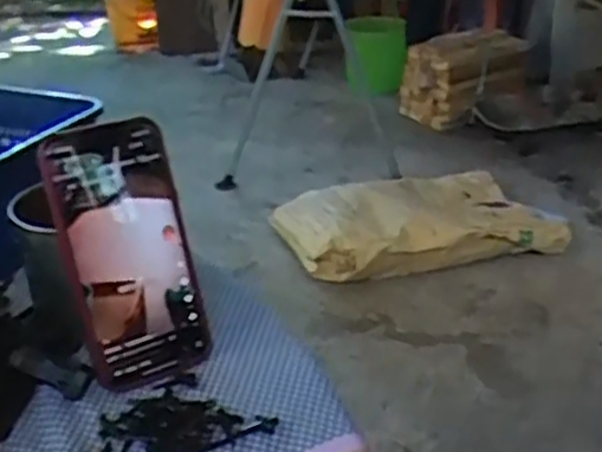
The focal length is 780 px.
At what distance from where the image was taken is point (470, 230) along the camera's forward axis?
2199mm

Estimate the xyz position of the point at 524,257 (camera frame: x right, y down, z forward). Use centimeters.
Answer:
(65.4, 9.2, 228.7)

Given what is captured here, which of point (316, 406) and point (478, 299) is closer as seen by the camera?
point (316, 406)

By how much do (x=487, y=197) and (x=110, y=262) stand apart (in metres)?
2.135

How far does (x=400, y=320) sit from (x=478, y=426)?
48.1 centimetres

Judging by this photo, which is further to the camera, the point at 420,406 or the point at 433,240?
the point at 433,240

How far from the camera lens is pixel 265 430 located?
0.447 meters

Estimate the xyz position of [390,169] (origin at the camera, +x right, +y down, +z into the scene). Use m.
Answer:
(0.335, -0.210, 2.916)

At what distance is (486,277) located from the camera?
224.7 cm

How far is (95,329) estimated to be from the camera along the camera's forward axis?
0.478m

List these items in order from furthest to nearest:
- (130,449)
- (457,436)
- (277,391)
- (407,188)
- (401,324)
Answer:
(407,188) > (401,324) > (457,436) > (277,391) > (130,449)

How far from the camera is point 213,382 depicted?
494 mm

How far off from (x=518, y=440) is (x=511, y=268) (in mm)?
753

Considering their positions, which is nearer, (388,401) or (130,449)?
(130,449)

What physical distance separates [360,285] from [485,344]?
0.374 metres

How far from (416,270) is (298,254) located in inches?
12.94

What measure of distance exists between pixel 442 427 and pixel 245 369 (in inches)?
48.53

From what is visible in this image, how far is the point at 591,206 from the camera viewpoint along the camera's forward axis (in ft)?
8.733

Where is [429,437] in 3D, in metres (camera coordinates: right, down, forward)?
(0.266, 0.435, 1.612)

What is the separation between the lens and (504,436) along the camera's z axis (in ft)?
5.356

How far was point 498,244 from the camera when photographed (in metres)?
2.215

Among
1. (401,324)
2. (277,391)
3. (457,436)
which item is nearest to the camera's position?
(277,391)

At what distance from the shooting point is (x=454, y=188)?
2.433m
